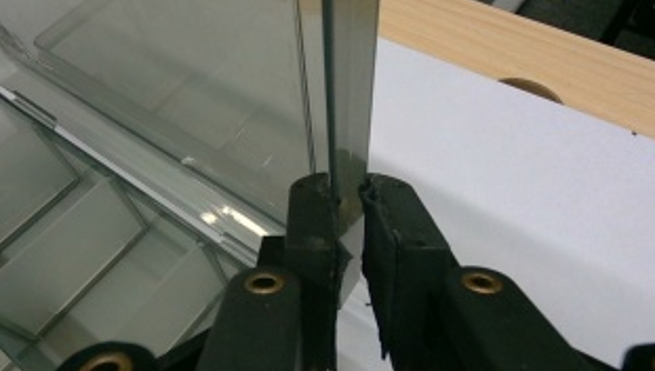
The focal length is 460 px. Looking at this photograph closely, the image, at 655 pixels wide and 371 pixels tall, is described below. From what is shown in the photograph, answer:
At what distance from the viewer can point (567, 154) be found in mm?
227

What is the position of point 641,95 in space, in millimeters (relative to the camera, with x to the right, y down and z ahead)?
(190, -54, 284)

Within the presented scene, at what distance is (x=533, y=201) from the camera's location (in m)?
0.212

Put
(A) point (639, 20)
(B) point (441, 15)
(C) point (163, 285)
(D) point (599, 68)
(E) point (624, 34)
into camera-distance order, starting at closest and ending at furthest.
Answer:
(C) point (163, 285)
(D) point (599, 68)
(B) point (441, 15)
(A) point (639, 20)
(E) point (624, 34)

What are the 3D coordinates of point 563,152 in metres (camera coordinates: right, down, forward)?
(0.115, -0.016, 0.227)

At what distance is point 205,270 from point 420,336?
10.5 cm

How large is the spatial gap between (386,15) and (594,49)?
0.140 meters

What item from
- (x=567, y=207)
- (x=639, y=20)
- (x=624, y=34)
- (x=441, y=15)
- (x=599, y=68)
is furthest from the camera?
(x=624, y=34)

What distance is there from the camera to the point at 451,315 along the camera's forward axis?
68mm

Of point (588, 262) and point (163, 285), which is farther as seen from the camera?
point (588, 262)

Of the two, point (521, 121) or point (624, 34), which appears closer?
point (521, 121)

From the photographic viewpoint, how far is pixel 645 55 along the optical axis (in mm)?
1249

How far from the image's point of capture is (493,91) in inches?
9.91

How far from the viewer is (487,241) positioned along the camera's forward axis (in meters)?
0.201

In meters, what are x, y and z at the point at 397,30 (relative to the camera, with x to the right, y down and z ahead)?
(0.048, -0.108, 0.321)

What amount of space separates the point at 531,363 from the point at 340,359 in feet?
0.422

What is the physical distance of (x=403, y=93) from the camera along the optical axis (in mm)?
252

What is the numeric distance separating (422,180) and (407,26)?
151mm

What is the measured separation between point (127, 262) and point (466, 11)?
280 millimetres

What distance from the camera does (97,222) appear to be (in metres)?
0.175

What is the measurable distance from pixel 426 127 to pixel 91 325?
0.587 ft

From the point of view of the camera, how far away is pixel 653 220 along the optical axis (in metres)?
0.206
